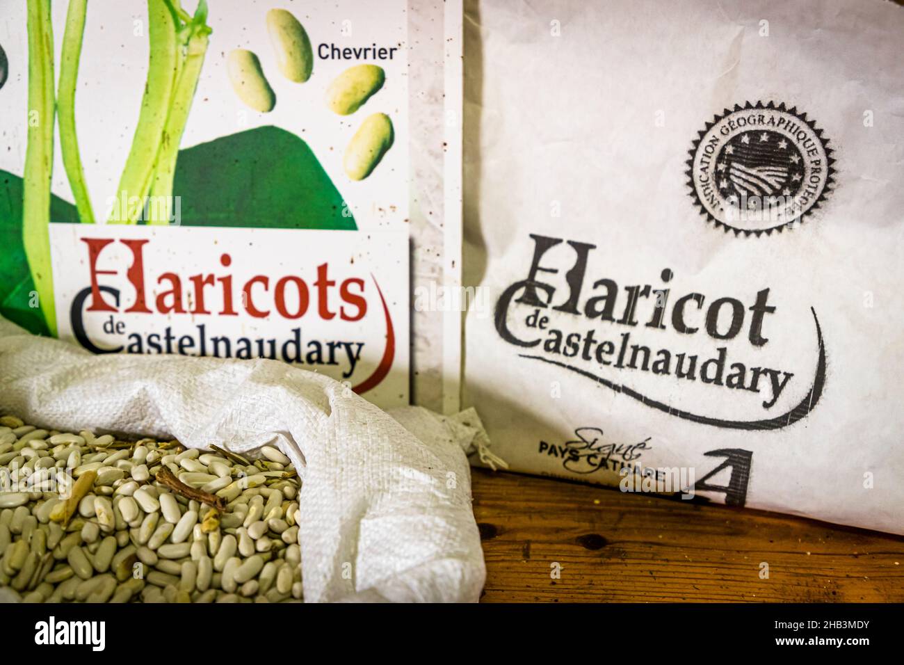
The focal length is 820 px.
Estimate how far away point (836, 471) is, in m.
0.452
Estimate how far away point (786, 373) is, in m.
0.450
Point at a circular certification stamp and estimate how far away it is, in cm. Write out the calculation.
Pixel: (759, 168)
Edges: (688, 183), (831, 152)
Apparent size = √((831 - 688)² + (183 - 152)²) = 146 px
True size ≈ 7.8 cm
Distance = focal length · true size / apparent size = 820 · 7.8 / 146 = 43.8 cm
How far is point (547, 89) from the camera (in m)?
0.453
